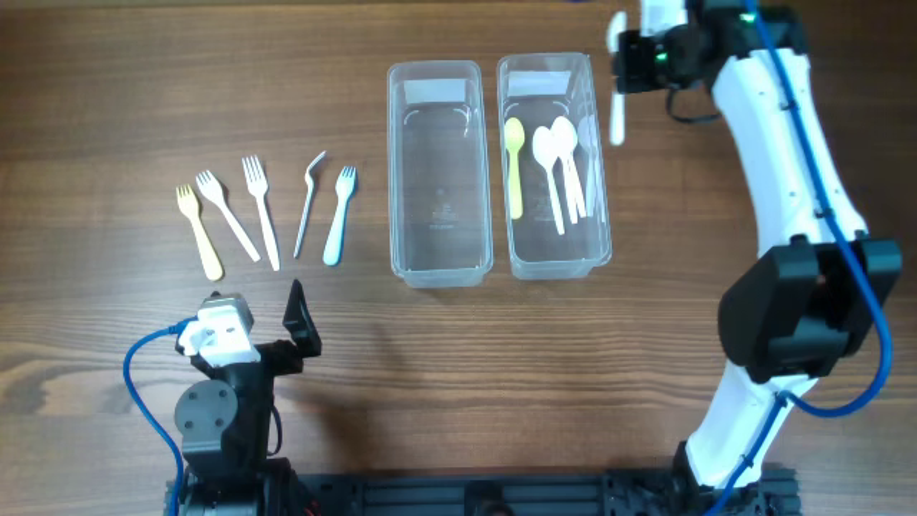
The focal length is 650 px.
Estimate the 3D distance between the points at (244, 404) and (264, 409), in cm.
7.1
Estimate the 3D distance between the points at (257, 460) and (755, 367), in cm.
47.2
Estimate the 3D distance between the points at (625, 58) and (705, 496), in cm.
47.3
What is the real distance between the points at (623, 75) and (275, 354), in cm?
48.3
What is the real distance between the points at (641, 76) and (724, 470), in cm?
42.4
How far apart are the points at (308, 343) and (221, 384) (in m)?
0.135
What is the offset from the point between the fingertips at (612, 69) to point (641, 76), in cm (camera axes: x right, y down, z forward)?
0.9, 3.6, -9.7
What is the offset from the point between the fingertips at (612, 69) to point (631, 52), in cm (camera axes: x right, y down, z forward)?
-0.4, 1.1, -10.4
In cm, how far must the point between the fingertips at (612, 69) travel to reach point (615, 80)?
10.5
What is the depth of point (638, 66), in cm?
72.0
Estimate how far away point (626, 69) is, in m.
0.720
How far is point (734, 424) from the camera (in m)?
0.597
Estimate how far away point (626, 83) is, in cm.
72.3
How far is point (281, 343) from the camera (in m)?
0.685
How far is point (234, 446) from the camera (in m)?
0.597
